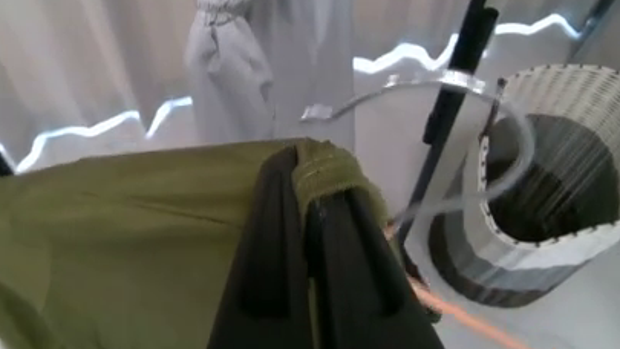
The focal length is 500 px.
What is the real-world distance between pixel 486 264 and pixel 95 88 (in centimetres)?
115.8

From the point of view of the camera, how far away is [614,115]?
3.768 ft

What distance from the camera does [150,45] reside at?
1396 mm

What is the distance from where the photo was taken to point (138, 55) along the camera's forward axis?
1401 mm

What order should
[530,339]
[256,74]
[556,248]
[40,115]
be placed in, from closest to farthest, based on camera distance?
1. [256,74]
2. [556,248]
3. [530,339]
4. [40,115]

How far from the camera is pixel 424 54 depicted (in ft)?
5.868

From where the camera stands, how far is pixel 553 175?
132.1 cm

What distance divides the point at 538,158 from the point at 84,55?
48.92 inches

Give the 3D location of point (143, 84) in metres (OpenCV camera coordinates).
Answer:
(-0.506, -0.272, 1.467)

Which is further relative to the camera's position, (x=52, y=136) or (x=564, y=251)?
(x=52, y=136)

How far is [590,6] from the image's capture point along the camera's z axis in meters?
1.869

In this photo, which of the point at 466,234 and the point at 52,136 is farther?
the point at 52,136

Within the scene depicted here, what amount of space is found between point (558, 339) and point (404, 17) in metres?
1.029

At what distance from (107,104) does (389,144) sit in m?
0.882

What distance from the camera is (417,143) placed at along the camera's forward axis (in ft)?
5.099

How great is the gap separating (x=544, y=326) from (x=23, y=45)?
148.4cm

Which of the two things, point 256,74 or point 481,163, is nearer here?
point 256,74

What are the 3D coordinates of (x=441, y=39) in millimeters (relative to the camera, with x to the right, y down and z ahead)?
(449, -466, 1766)

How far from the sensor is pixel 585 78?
1.153 m

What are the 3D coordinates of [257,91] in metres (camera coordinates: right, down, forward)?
(-0.052, -0.083, 0.493)

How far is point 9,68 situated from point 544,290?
1.437 m

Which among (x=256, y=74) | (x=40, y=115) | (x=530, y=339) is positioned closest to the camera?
(x=256, y=74)

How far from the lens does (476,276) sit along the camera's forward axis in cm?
109.8
